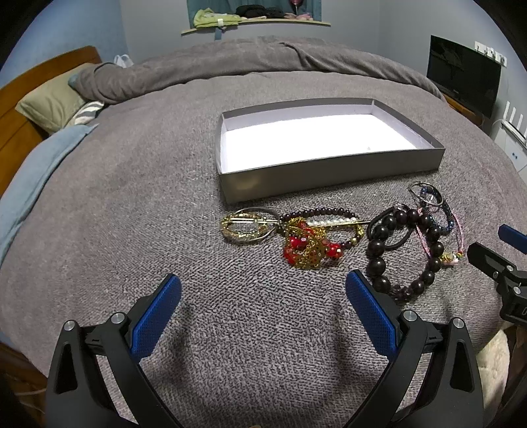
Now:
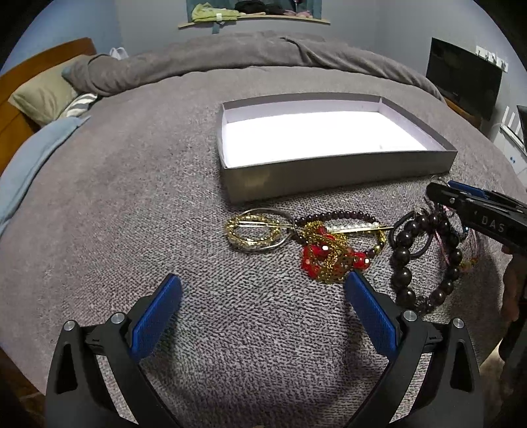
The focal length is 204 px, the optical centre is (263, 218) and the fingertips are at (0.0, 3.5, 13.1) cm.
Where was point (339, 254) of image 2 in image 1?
[314, 244]
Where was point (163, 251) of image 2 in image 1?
[169, 243]
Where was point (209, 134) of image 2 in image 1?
[210, 142]
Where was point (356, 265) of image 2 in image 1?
[330, 254]
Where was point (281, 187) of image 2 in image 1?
[271, 188]
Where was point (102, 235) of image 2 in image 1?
[117, 233]
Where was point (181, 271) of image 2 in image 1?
[184, 259]
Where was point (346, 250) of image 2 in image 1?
[321, 241]
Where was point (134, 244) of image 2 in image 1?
[144, 239]
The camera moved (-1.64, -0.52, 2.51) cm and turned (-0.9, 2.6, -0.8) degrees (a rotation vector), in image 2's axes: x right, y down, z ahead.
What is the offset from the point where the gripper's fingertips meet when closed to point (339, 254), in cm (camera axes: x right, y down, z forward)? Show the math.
Match in image 1: (314, 244)
Lens distortion: too large to triangulate
Estimated depth ≈ 11.8 cm
Right of the camera ≈ 4.6 cm
Down from the camera ≈ 2.2 cm
Offset = (right, down, depth) - fingertips = (4.6, 2.2, 11.8) - (0.0, 3.5, 13.1) = (4.6, -1.3, -1.3) cm
Between the fingers? maybe
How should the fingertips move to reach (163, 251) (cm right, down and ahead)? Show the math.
Match in image 1: (169, 243)
Lens distortion: too large to triangulate
Estimated depth ≈ 13.1 cm
Right of the camera ≈ -7.2 cm
Down from the camera ≈ 2.4 cm
Offset = (right, down, depth) - fingertips = (-7.2, 2.4, 13.1) - (0.0, 3.5, 13.1) = (-7.2, -1.1, 0.0) cm
Between the fingers? no
